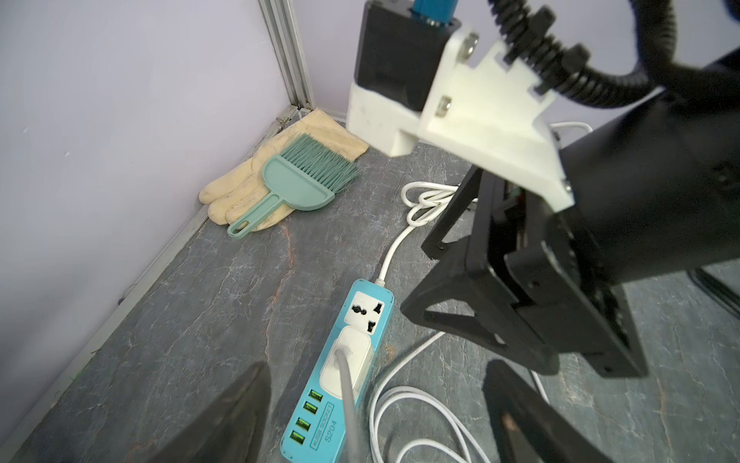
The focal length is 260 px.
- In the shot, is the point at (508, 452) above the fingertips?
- No.
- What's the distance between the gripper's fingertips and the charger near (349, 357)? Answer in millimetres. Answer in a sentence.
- The charger near (349, 357) sits 151 mm from the gripper's fingertips.
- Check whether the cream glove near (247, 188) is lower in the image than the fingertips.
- No.
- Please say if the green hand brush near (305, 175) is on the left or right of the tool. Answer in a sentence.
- To reach the green hand brush near (305, 175), the hand has to go left.
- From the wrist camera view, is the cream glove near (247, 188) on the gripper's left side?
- yes
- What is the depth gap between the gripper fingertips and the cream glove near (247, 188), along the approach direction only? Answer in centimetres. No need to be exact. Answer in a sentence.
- To be level with the cream glove near (247, 188), the gripper must still advance 31 cm.
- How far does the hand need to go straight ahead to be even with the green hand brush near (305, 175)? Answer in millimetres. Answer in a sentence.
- Measured along the approach axis, the fingertips are short of the green hand brush near (305, 175) by 319 mm.
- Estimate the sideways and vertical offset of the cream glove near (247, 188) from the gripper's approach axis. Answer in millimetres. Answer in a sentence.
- The sideways and vertical offset from the gripper's axis to the cream glove near (247, 188) is 185 mm to the left and 37 mm down.
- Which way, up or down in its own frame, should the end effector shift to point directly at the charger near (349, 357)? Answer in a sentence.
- In the tool frame, pointing straight at the charger near (349, 357) requires the gripper to move down.
